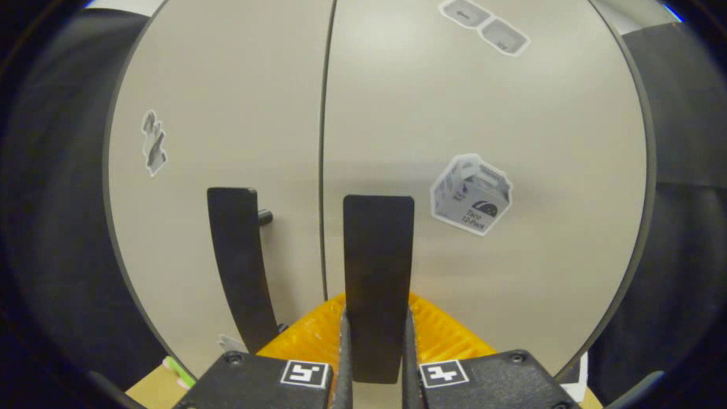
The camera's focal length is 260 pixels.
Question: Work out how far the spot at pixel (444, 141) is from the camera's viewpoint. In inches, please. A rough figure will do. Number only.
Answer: 5

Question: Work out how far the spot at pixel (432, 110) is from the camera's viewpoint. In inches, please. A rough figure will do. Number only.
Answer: 5

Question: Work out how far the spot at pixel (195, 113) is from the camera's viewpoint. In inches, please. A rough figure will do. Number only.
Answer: 6

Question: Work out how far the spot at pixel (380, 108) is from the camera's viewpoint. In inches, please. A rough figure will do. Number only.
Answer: 5

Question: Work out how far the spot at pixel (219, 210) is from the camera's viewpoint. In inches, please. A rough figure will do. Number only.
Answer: 5

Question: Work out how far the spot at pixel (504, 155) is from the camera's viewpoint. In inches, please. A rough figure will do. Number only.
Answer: 5

